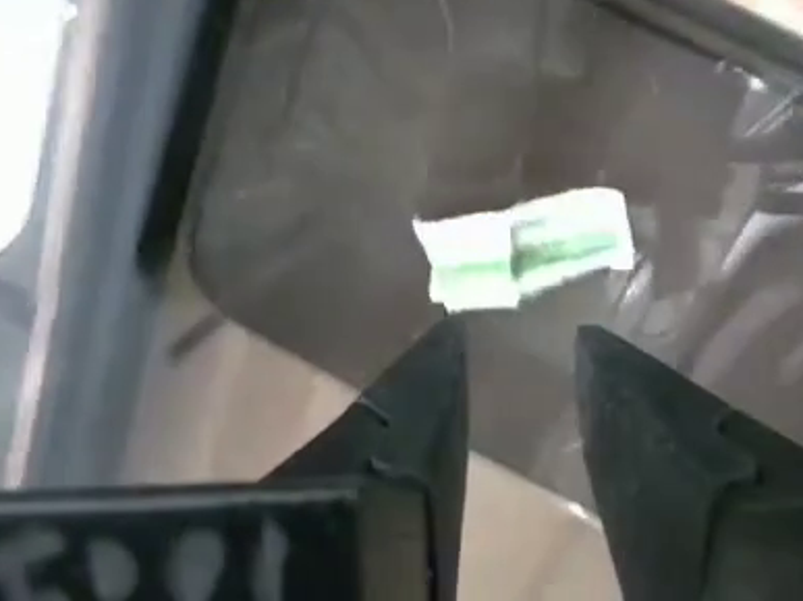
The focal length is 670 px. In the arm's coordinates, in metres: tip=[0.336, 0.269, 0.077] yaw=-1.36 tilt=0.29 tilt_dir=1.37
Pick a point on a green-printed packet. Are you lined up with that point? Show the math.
Green-printed packet: at (525, 249)
Going straight down, the gripper lands at: (565, 272)
Error right in the picture ~ -0.009 m
Error up in the picture ~ 0.006 m
Picture right, in the arm's axes = (cos(yaw), sin(yaw)) = (cos(-1.36), sin(-1.36)) = (0.209, -0.978)
Picture up, in the arm's axes = (-sin(yaw), cos(yaw)) = (0.978, 0.209)
Move = error right * picture right + error up * picture up = -0.009 * (0.209, -0.978) + 0.006 * (0.978, 0.209) = (0.004, 0.010) m
Goal = tip + move = (0.336, 0.269) + (0.004, 0.010) = (0.340, 0.279) m
Distance to move = sqrt(0.004**2 + 0.010**2) = 0.011 m
Lined up (within 0.02 m)? 0.011 < 0.02, so yes
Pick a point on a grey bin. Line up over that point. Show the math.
Grey bin: at (316, 125)
Going straight down, the gripper lands at: (565, 272)
Error right in the picture ~ -0.063 m
Error up in the picture ~ 0.032 m
Picture right, in the arm's axes = (cos(yaw), sin(yaw)) = (cos(-1.36), sin(-1.36)) = (0.209, -0.978)
Picture up, in the arm's axes = (-sin(yaw), cos(yaw)) = (0.978, 0.209)
Move = error right * picture right + error up * picture up = -0.063 * (0.209, -0.978) + 0.032 * (0.978, 0.209) = (0.018, 0.068) m
Goal = tip + move = (0.336, 0.269) + (0.018, 0.068) = (0.354, 0.337) m
Distance to move = sqrt(0.018**2 + 0.068**2) = 0.070 m
Lined up before moving (within 0.02 m)? 0.070 >= 0.02, so no
